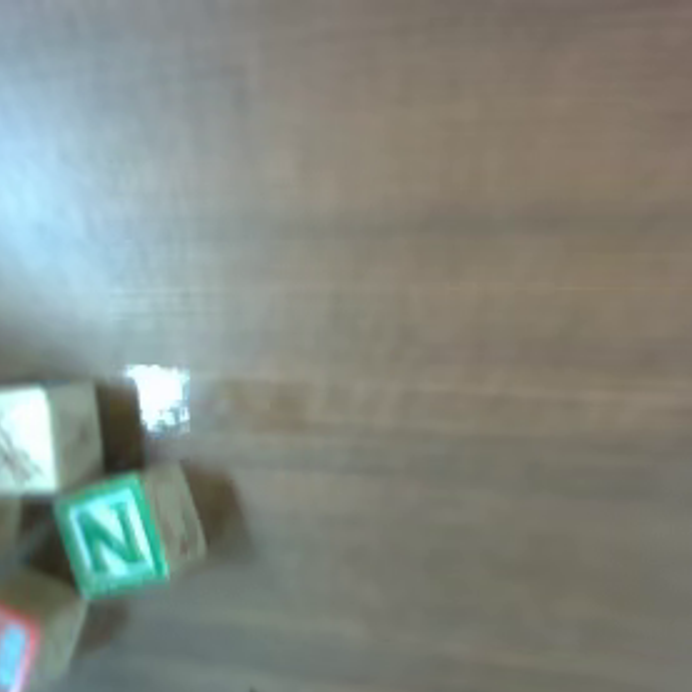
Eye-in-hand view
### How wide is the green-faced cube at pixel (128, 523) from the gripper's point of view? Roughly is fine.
4 centimeters

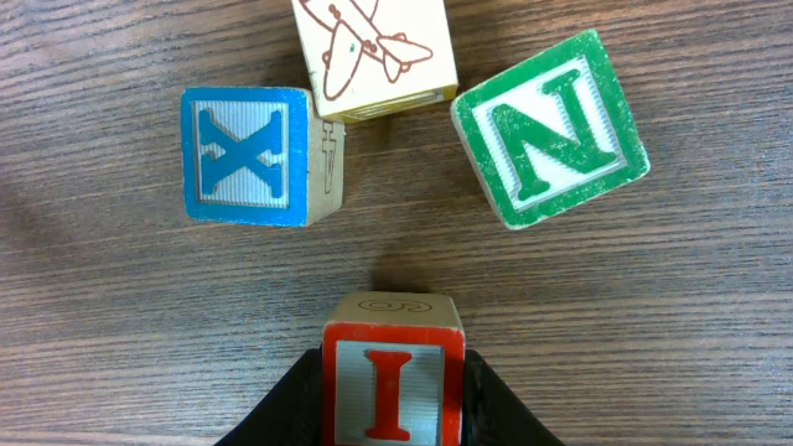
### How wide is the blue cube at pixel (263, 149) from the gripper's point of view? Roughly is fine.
4 centimeters

